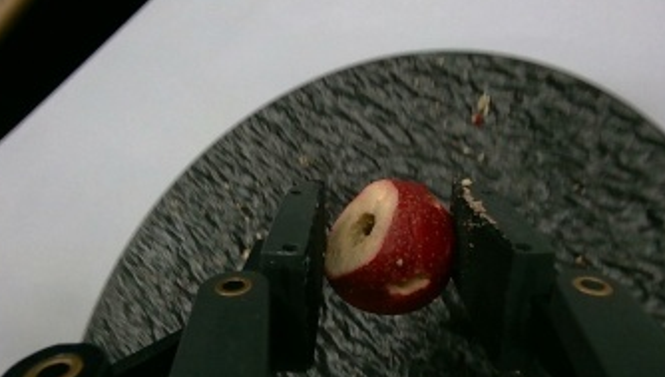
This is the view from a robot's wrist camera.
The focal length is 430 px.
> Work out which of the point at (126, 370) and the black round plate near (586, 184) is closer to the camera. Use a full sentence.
Between the point at (126, 370) and the black round plate near (586, 184), the lens is nearest to the point at (126, 370).
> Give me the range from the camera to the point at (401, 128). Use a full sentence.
Measured from the camera, the point at (401, 128) is 171 mm away.
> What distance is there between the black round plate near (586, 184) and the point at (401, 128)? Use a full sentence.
Between the black round plate near (586, 184) and the point at (401, 128), the distance is 72 mm.
